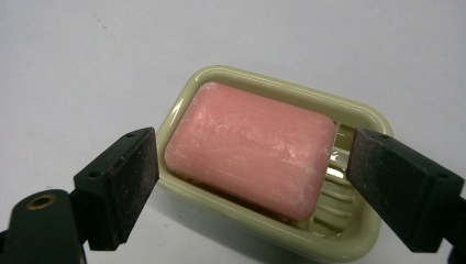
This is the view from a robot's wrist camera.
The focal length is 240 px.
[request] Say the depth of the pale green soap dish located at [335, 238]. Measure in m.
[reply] 0.113 m.
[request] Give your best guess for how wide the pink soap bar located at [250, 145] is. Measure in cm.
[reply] 5.1 cm.
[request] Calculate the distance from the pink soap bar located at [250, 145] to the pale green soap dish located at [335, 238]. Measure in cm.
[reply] 6.0 cm.
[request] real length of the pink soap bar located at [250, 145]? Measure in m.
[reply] 0.075 m.
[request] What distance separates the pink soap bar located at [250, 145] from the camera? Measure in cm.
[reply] 11.5 cm.
